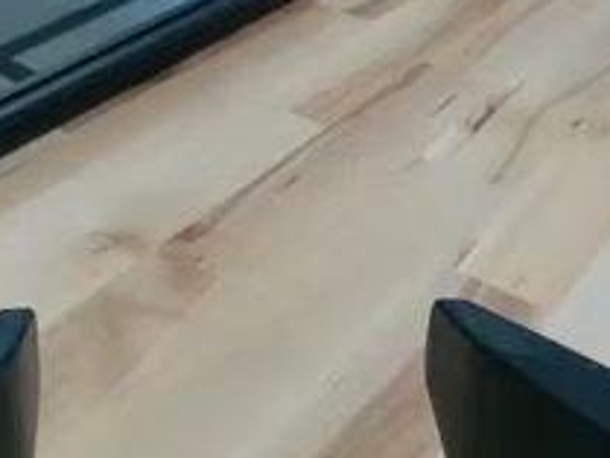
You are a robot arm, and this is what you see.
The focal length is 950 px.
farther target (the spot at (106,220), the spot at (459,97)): the spot at (459,97)
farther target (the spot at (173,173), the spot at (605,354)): the spot at (173,173)
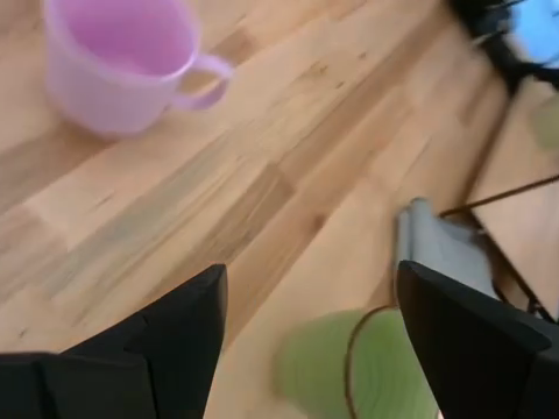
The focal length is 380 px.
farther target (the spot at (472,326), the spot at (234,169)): the spot at (234,169)
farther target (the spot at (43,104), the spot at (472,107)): the spot at (472,107)
